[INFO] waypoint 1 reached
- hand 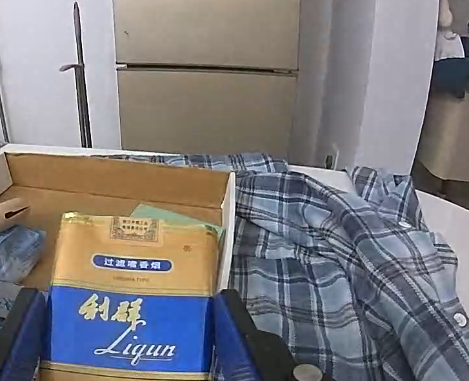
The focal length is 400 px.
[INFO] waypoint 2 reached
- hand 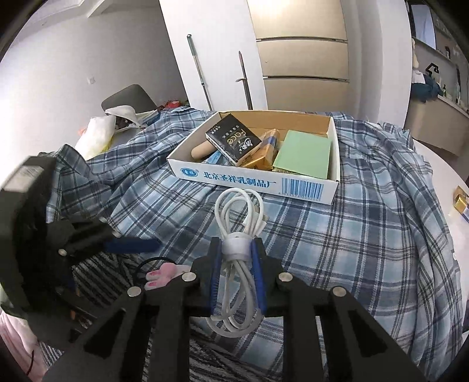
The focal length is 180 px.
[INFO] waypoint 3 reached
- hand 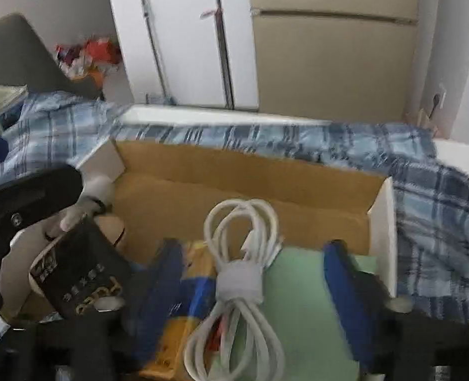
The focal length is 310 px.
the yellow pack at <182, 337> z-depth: 13 cm
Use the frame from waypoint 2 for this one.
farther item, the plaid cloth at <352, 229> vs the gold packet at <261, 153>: the gold packet
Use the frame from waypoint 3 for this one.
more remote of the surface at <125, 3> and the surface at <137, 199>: the surface at <125, 3>
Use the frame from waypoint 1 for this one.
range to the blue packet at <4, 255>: 24 cm
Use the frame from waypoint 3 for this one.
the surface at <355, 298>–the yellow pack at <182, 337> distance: 9 cm
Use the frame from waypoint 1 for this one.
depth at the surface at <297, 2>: 99 cm
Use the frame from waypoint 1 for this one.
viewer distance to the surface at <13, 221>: 26 cm
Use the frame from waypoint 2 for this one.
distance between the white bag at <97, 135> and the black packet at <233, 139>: 38 cm
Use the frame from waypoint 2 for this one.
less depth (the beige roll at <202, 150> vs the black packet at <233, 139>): the black packet
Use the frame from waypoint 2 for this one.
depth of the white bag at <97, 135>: 35 cm
